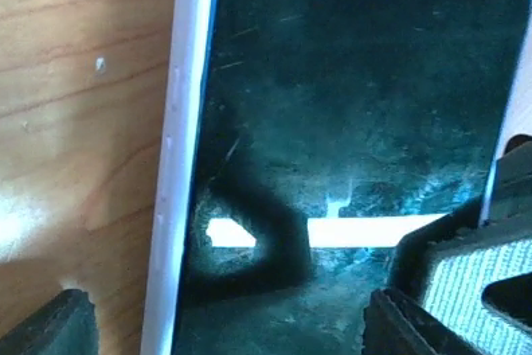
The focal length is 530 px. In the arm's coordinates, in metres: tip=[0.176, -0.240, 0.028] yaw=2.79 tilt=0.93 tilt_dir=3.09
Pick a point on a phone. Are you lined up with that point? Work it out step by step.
Phone: at (344, 50)
Where the gripper would land, going straight down: (208, 312)
Gap right in the picture ~ 0.021 m
Gap up in the picture ~ 0.048 m
Picture right, in the arm's axes = (cos(yaw), sin(yaw)) = (cos(2.79), sin(2.79)) = (-0.939, 0.344)
Picture up, in the arm's axes = (-sin(yaw), cos(yaw)) = (-0.344, -0.939)
Move = gap right * picture right + gap up * picture up = 0.021 * (-0.939, 0.344) + 0.048 * (-0.344, -0.939) = (-0.036, -0.038) m
Goal = tip + move = (0.176, -0.240) + (-0.036, -0.038) = (0.140, -0.278) m
Distance to move = sqrt((-0.036)**2 + (-0.038)**2) = 0.052 m
Lined up (within 0.02 m)? 0.052 >= 0.02, so no
